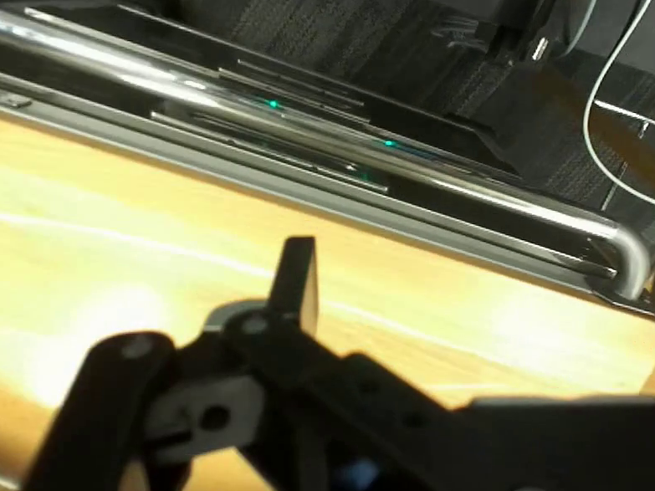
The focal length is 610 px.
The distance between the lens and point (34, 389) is 51.1 cm.
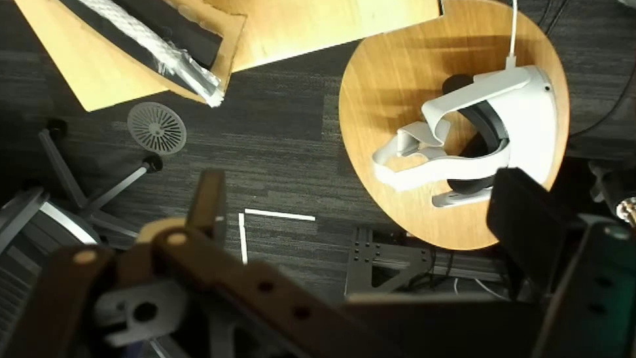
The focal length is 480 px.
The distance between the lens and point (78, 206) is 187.4 cm.
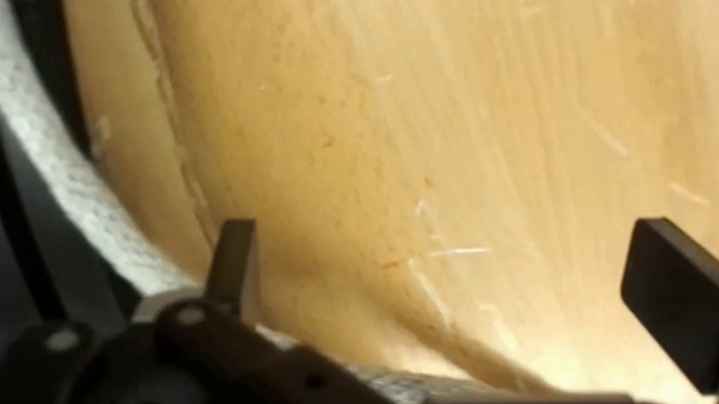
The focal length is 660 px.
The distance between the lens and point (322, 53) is 29.9 cm.
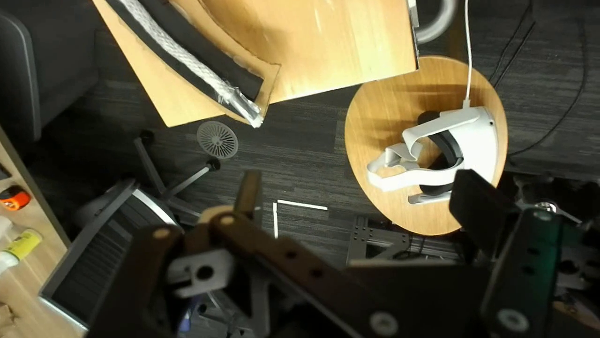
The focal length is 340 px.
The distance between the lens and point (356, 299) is 7.6 cm.
